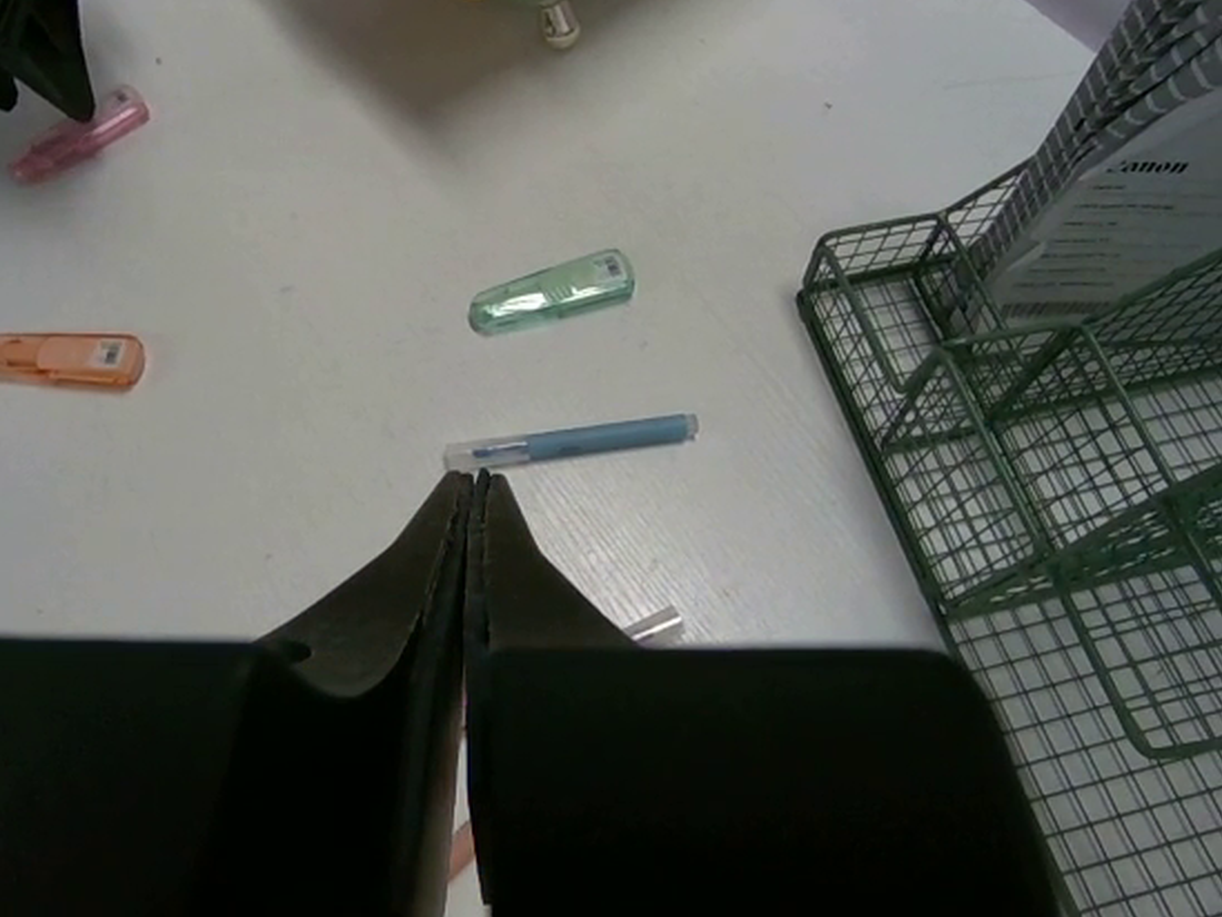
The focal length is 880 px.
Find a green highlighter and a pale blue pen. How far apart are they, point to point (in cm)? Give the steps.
Green highlighter: at (588, 283), depth ≈ 44.5 cm
Pale blue pen: at (673, 428), depth ≈ 41.1 cm
Gap across the image ≈ 8.1 cm
Depth gap = 44.5 − 41.1 = 3.4 cm
Distance = √(gap across the image² + depth gap²) = √(8.1² + 3.4²) = 8.8 cm
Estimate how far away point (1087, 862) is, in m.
0.330
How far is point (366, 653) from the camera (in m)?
0.074
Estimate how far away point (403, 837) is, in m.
0.062
